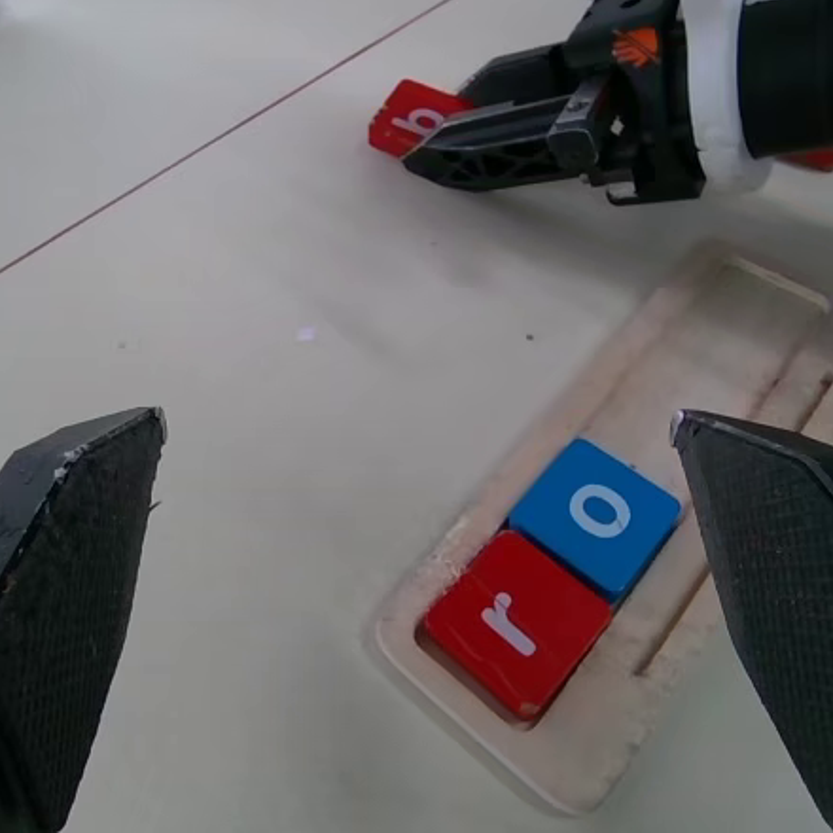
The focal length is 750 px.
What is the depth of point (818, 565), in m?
0.070
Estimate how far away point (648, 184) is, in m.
0.224
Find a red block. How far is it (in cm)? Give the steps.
Location: (517, 623)
Endpoints: (464, 573), (573, 670)
Size in the image = sqrt((573 - 464)^2 + (670 - 573)^2) = 146 px
Physical size: about 3.1 cm
Depth = focal length * physical size / size in the image = 750 * 3.1 / 146 = 15.9 cm
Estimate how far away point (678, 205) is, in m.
0.253
